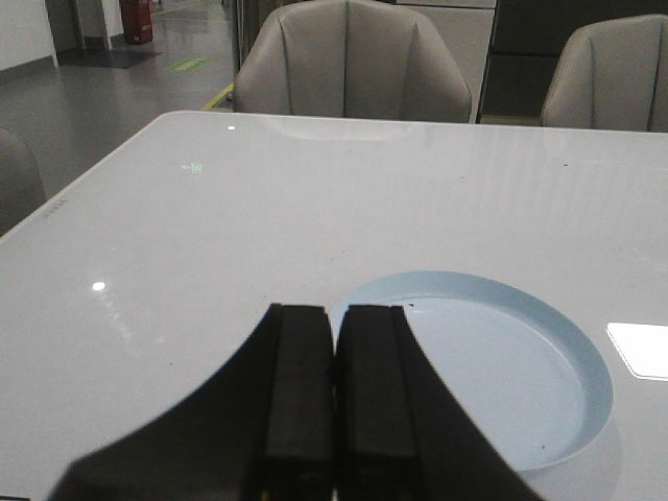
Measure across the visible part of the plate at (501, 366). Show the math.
True size ~ 19.0 cm
Edges: (390, 276), (596, 436)
Size in the image = sqrt((596 - 390)**2 + (436 - 276)**2) = 261 px
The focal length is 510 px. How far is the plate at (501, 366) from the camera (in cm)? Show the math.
Distance = focal length * true size / size in the image = 510 * 19.0 / 261 = 37.1 cm
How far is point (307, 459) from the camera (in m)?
0.071
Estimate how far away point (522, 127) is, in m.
0.869
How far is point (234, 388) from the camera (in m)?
0.083
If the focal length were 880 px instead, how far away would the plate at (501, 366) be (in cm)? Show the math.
Distance = focal length * true size / size in the image = 880 * 19.0 / 261 = 64.1 cm
